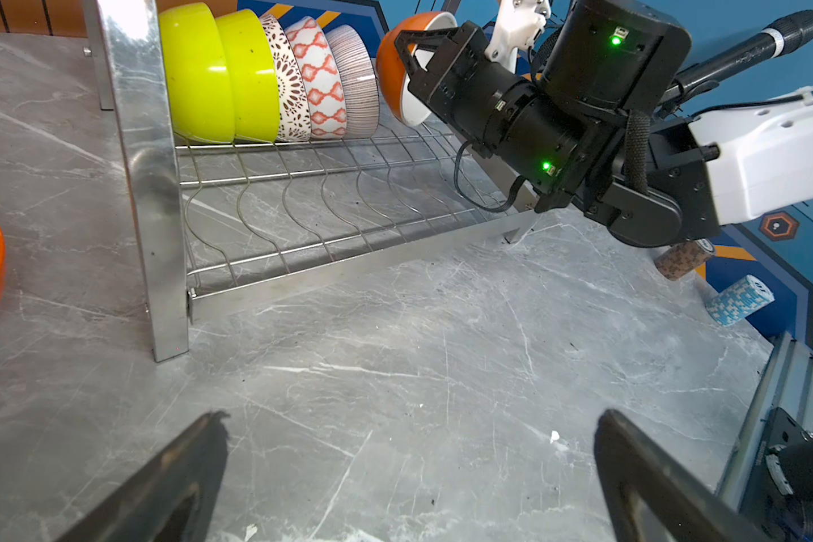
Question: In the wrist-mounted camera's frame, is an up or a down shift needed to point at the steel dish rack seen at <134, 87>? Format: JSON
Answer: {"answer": "up"}

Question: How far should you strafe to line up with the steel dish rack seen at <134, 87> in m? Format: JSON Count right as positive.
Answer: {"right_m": -0.116}

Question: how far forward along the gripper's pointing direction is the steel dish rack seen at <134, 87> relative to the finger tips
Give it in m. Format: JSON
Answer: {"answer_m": 0.101}

